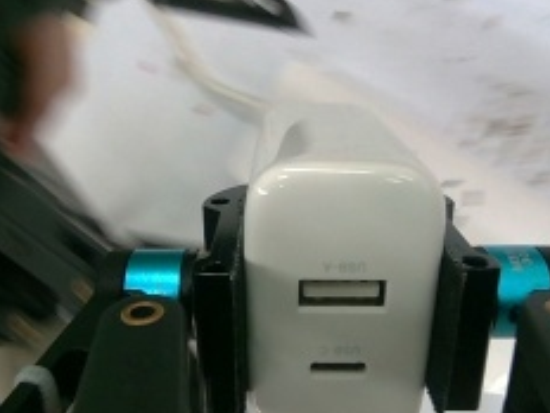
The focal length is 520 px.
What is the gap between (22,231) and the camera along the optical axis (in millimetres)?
143

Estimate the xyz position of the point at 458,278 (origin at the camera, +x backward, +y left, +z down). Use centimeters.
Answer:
(-7.7, -2.7, 1.1)

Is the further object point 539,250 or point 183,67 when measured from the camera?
point 183,67

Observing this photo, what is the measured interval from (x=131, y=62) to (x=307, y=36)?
0.196 m

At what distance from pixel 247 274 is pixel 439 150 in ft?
0.667

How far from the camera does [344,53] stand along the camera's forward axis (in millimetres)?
337

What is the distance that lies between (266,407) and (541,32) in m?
0.258

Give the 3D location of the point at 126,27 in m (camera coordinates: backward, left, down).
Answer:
(-0.490, 0.143, -0.173)

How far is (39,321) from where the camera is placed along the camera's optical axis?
0.147 metres

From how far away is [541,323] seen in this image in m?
0.068

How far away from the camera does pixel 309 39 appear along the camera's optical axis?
1.168 feet

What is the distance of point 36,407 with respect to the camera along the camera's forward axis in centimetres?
6.4

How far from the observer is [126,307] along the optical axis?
0.236ft

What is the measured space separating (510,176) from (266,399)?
0.220 metres

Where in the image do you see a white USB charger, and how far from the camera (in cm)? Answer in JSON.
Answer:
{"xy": [344, 293], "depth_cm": 8.3}

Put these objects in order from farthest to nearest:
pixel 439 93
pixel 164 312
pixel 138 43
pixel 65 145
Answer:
pixel 65 145 → pixel 138 43 → pixel 439 93 → pixel 164 312

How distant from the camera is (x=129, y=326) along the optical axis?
0.068 meters

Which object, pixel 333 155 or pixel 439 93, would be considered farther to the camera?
pixel 439 93
